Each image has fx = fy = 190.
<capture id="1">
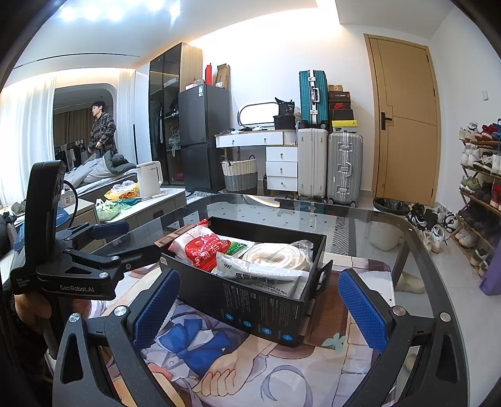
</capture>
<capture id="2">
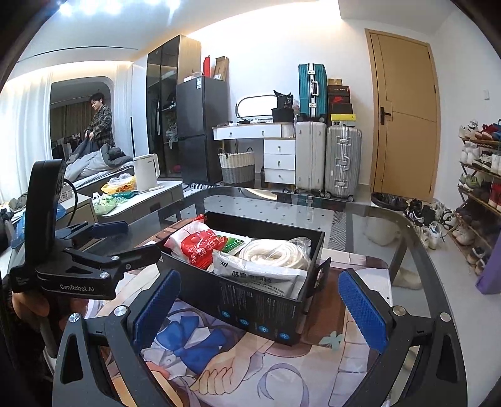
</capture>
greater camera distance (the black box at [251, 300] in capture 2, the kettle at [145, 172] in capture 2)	the kettle
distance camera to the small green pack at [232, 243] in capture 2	0.233 m
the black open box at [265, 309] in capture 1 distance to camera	0.149 m
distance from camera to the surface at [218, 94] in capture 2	2.078 m
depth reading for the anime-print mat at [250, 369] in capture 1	0.136 m
